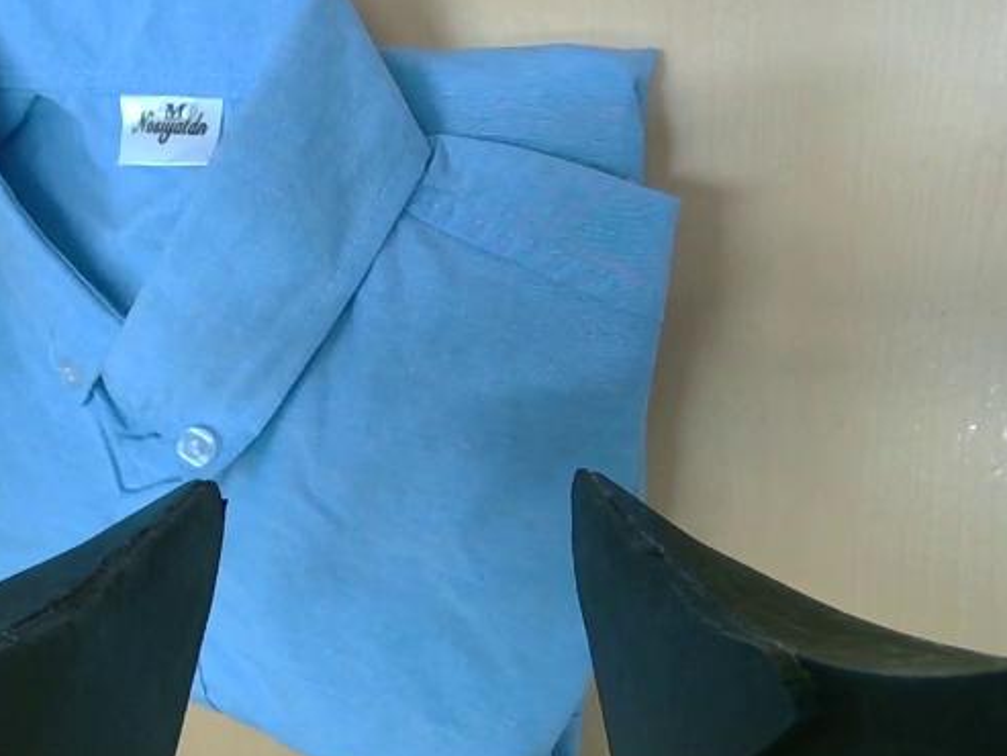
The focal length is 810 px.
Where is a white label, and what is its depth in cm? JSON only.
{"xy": [170, 129], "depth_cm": 21.8}
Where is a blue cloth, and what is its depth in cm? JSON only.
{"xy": [374, 321], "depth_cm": 21.3}
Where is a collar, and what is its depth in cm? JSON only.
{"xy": [317, 168], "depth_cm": 20.0}
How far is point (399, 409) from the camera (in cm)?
21.8
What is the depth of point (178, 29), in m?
0.211
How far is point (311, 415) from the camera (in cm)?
22.8
